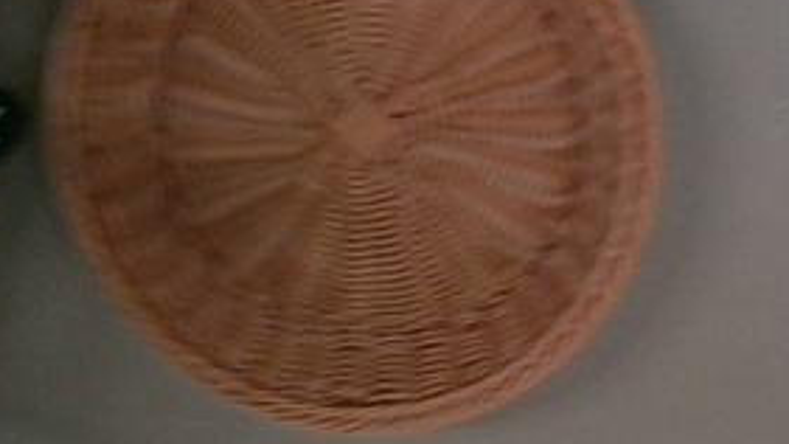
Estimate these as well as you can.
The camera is 554 mm above the table.
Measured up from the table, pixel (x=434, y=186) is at 17 mm.
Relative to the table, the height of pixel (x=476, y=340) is 33 mm.
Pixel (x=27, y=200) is 0 mm above the table.
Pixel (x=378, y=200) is 16 mm above the table.
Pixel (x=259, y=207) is 16 mm above the table.
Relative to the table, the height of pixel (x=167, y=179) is 20 mm.
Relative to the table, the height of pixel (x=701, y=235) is 0 mm.
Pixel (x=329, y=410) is 52 mm above the table.
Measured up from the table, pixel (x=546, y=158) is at 19 mm.
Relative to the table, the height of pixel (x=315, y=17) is 15 mm.
